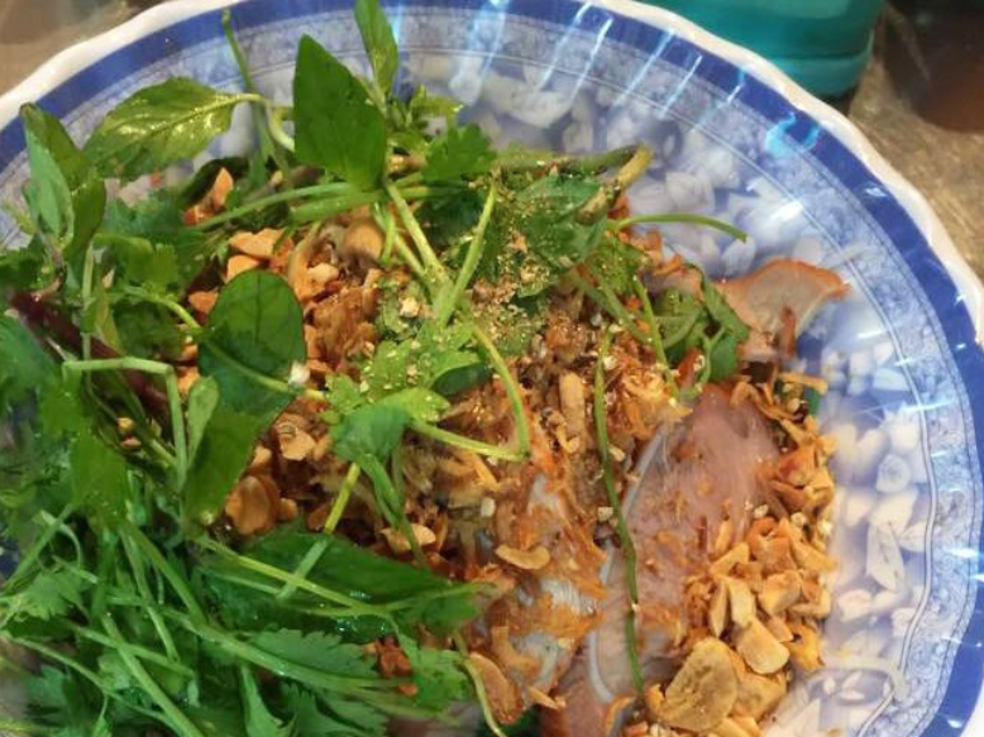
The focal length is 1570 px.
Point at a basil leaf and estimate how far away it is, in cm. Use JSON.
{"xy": [240, 374], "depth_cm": 24.2}
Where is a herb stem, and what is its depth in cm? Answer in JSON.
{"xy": [617, 512], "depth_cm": 27.0}
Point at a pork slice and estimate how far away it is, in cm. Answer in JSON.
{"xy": [665, 559], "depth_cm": 28.0}
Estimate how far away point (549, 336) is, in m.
0.266
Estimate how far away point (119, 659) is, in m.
0.246
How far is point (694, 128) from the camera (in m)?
0.307
